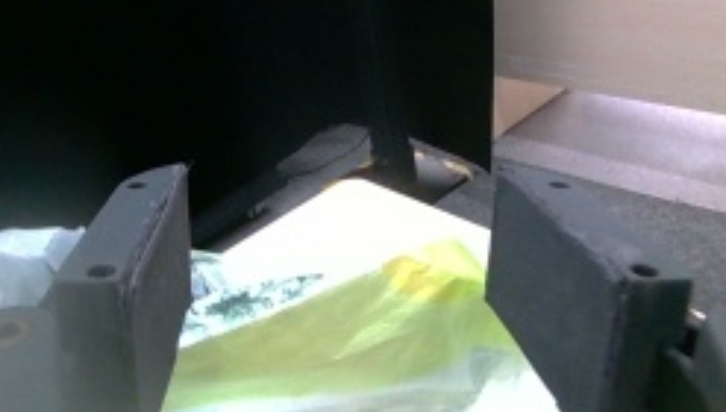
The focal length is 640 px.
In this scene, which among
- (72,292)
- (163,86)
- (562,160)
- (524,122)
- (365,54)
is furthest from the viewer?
(524,122)

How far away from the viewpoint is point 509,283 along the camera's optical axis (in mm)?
102

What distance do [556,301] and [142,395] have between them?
5.4 centimetres

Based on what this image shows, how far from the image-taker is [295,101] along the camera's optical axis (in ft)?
5.819

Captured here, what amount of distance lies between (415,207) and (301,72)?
1154 mm

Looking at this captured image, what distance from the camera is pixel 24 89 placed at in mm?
1228

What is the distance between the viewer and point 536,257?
9.3 centimetres

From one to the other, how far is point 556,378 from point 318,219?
60.3 centimetres

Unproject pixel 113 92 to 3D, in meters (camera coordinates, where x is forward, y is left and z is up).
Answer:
(1.371, 0.563, 0.255)

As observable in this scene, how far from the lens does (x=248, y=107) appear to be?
1.666 meters

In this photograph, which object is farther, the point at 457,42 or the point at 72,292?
the point at 457,42

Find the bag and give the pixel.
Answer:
[324, 363]

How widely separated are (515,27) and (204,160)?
0.927m

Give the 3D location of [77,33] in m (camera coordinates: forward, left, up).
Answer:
(1.267, 0.601, 0.363)

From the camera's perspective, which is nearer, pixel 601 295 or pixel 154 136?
pixel 601 295

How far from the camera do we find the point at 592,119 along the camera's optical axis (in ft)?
6.973

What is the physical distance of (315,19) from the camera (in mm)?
1714

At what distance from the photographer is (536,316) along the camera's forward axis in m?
0.094
